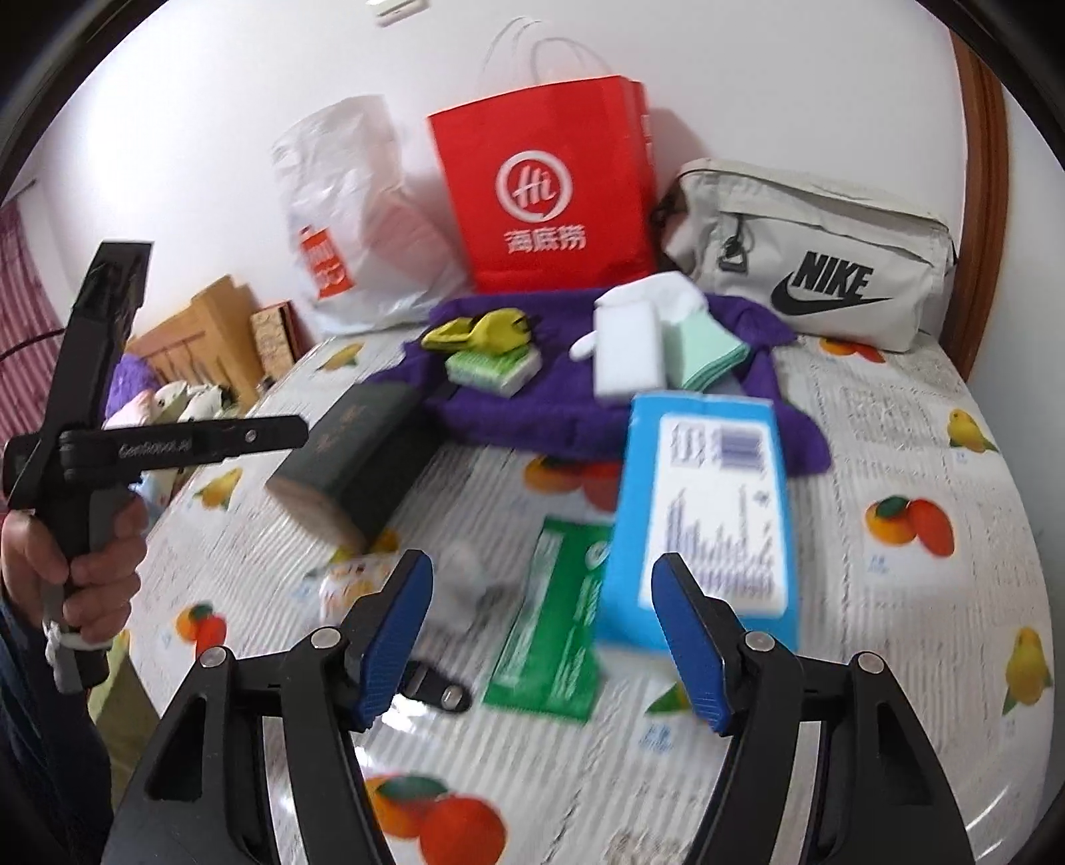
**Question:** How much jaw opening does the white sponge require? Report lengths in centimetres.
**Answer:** 5.4cm

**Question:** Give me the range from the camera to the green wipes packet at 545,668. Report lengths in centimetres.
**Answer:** 19.4cm

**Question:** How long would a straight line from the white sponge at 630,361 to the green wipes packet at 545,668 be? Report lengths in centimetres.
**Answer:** 21.8cm

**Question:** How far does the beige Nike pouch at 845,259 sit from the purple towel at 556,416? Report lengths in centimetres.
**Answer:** 34.1cm

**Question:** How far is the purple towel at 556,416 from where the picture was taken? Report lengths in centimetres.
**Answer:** 28.2cm

